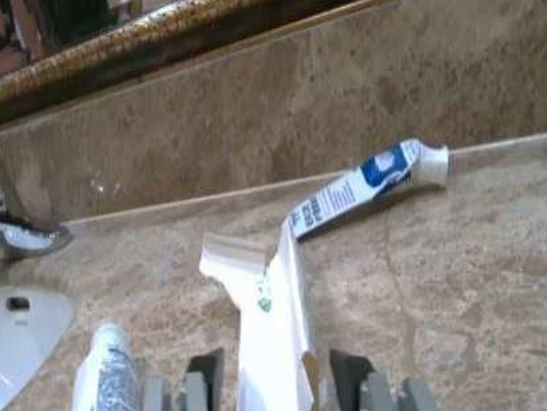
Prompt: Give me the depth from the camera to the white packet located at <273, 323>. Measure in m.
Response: 0.258

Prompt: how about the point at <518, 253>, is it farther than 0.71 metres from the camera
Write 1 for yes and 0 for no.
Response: 0

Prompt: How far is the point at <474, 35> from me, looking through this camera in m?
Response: 0.417

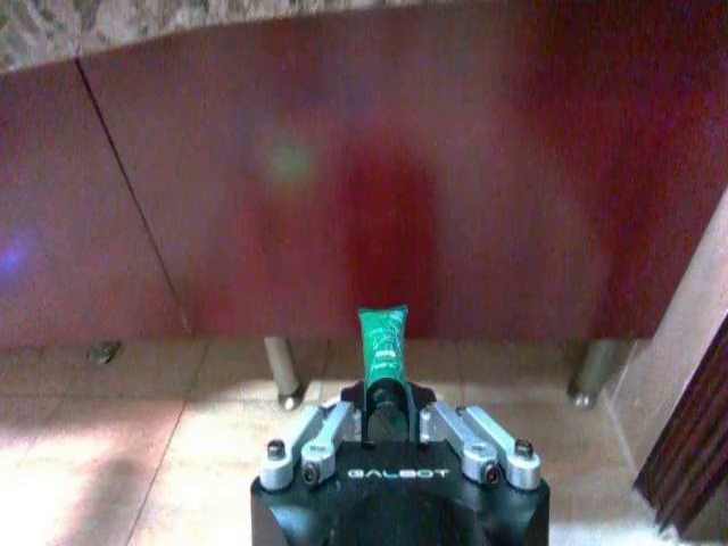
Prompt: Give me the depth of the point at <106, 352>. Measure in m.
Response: 0.956

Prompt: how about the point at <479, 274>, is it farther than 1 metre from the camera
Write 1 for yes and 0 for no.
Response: 0

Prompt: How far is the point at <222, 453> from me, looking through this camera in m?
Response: 0.776

